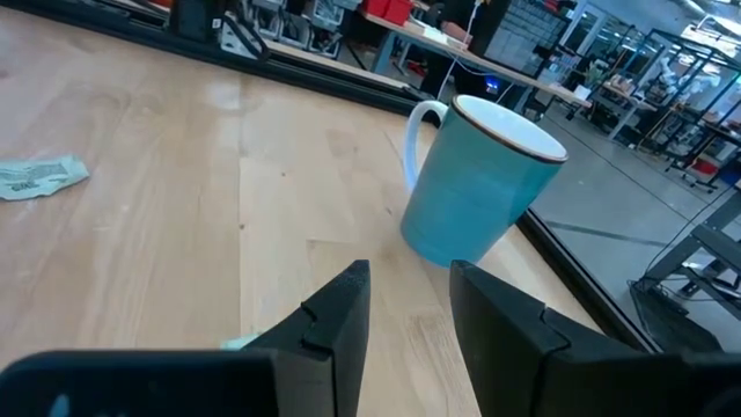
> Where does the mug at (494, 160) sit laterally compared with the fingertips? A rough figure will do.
7 centimetres to the right
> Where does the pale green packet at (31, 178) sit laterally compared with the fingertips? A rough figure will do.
22 centimetres to the left
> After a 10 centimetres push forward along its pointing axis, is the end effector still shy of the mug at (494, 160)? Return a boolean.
true
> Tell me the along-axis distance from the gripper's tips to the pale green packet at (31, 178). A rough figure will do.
12 centimetres
